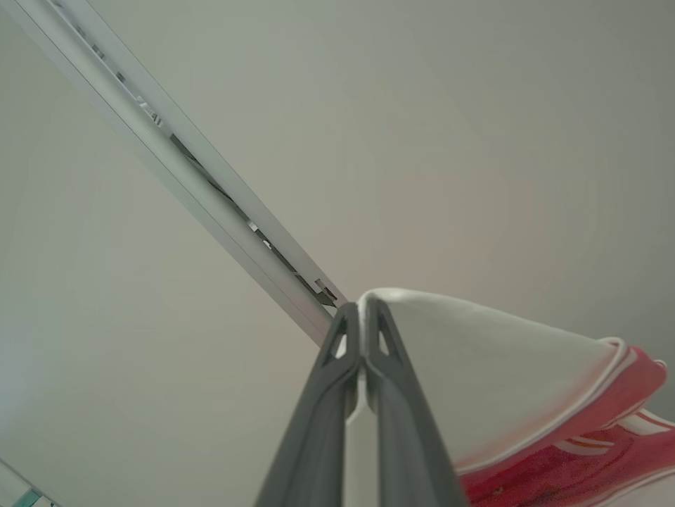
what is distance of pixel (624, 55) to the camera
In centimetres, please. Depth: 25.0 centimetres.
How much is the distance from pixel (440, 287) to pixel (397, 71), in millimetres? Looks like 208 millimetres.
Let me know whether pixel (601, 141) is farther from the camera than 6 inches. Yep
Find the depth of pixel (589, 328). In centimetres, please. Somewhere near 32.8 centimetres.
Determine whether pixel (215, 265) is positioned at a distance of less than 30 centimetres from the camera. Nope
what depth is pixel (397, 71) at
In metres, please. I'd say 0.304 metres.
